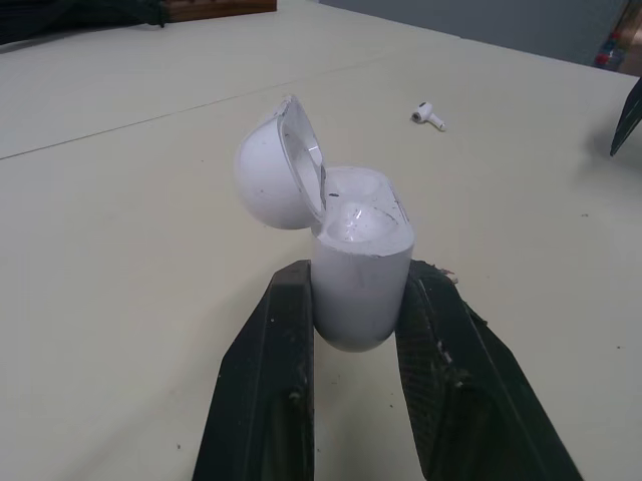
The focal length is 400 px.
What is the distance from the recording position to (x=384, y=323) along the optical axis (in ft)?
0.26

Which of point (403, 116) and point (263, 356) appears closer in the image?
point (263, 356)

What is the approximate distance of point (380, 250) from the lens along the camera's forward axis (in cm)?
7.1

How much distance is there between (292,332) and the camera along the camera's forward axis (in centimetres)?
6.7

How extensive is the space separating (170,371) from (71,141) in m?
0.18

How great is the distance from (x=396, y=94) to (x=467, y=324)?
11.88 inches

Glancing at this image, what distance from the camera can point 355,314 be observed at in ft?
0.25

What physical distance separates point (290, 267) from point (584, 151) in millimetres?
275

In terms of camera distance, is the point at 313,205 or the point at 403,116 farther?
the point at 403,116

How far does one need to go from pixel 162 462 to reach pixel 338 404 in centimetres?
5.0

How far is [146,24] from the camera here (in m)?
0.49

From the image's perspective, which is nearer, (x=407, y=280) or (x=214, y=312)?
(x=407, y=280)

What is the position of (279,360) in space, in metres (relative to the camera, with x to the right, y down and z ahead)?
(-0.007, 0.019, 0.063)

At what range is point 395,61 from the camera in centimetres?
41.6

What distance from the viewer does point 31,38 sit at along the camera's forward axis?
0.40 meters

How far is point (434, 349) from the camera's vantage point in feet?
0.21

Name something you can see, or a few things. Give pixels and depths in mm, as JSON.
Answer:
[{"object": "open-lidded earbud case", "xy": [360, 276], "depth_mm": 72}]

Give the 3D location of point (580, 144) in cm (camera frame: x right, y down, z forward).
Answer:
(18.7, -7.0, 28.2)
